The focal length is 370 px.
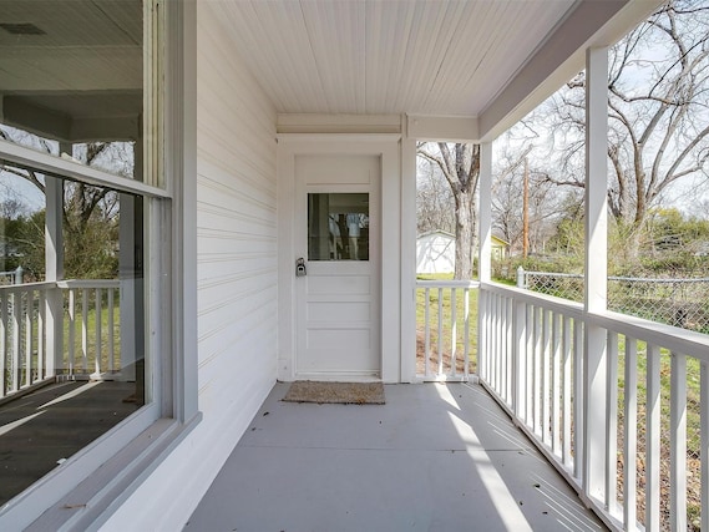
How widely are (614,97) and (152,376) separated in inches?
99.2

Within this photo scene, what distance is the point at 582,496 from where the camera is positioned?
1.81 meters

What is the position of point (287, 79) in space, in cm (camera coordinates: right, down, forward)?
(-49, -137, 274)

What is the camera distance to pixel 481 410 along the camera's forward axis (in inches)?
111

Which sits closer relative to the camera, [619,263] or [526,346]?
[619,263]

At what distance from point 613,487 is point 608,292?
2.87 feet

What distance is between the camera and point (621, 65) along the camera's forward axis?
6.04 feet

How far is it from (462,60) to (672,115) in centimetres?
131

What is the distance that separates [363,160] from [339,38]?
53.6 inches

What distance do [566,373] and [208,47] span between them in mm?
2527

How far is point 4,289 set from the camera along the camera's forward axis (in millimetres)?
1092

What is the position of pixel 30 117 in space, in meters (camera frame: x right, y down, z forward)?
(-0.89, -0.41, 1.03)

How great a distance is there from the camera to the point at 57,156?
107 centimetres

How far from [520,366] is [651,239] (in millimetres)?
1314

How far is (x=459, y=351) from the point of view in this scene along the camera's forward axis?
4.44m

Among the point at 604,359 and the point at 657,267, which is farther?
the point at 604,359

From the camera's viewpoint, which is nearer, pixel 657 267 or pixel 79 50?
pixel 79 50

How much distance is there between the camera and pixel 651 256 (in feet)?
5.16

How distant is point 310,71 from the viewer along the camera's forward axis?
261 cm

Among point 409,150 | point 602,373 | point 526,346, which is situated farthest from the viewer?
point 409,150

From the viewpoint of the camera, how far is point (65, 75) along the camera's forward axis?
3.89 feet

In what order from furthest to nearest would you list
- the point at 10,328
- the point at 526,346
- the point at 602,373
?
the point at 526,346 > the point at 602,373 > the point at 10,328

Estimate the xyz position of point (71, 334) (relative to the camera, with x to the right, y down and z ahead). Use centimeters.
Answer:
(-98, 24, 131)
